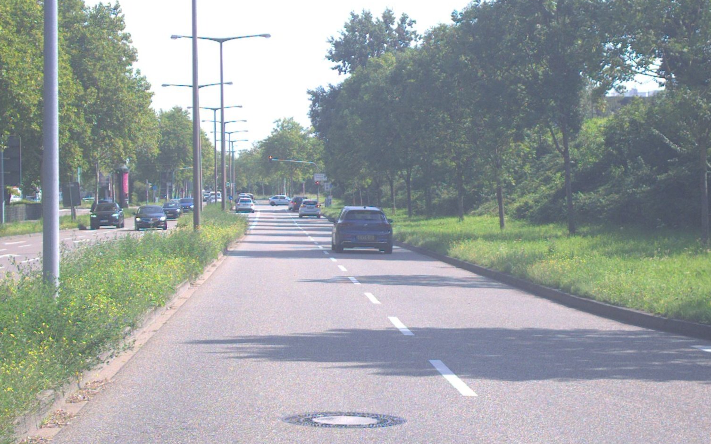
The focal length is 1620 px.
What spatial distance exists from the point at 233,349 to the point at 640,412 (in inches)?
224

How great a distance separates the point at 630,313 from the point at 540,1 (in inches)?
1162

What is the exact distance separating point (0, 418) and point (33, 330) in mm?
3175

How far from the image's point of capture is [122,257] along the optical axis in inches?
1107

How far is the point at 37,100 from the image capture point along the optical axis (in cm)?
6263

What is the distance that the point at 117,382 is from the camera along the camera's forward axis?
44.2 feet

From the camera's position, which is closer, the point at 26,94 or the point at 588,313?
the point at 588,313

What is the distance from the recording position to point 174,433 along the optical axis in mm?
10540

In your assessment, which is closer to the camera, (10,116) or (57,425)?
(57,425)

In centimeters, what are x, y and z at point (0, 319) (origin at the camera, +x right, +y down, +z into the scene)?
(-275, 76, 1253)

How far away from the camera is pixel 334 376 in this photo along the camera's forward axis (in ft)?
46.9

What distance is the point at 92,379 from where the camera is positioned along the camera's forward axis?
1165cm

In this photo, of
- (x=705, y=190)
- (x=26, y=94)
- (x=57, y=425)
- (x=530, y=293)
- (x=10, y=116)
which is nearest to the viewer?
(x=57, y=425)

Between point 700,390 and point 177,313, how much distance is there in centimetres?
946

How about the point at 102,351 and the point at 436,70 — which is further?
the point at 436,70

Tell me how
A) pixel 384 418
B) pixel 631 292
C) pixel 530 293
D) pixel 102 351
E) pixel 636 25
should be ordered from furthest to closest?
pixel 636 25 > pixel 530 293 > pixel 631 292 > pixel 102 351 > pixel 384 418

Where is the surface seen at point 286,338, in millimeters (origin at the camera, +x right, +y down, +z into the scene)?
(-770, 1300, 18104)

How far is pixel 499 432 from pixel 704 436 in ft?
4.51

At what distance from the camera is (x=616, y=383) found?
561 inches

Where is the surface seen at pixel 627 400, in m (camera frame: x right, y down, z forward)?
(2.16, 1.41, 12.88)

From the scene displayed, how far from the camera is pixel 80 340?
1092cm

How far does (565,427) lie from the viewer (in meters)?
11.3

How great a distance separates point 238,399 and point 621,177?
5269cm
